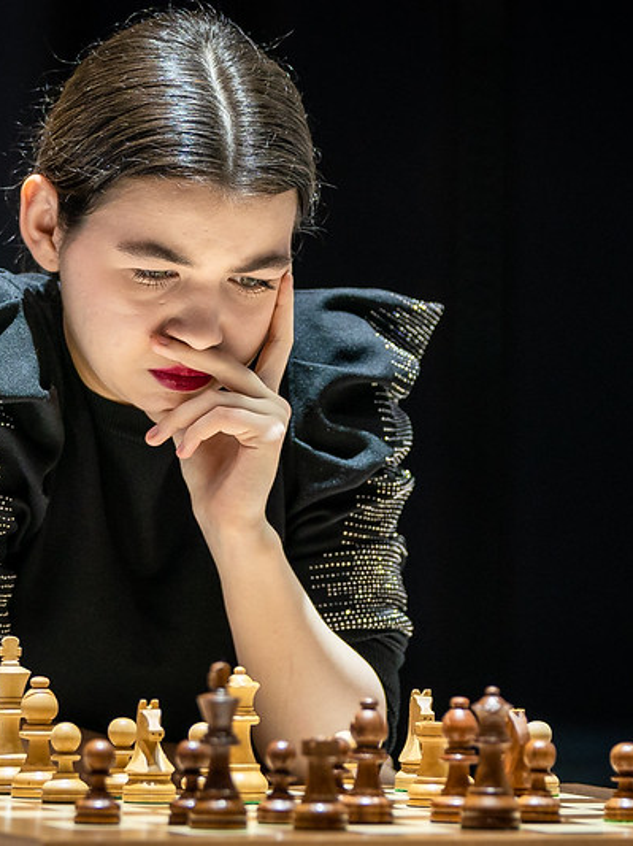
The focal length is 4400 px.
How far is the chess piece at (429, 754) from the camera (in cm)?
249.5
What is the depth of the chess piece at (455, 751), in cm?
236.4
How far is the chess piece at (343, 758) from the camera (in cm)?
234.0
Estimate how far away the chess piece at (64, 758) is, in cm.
239.5
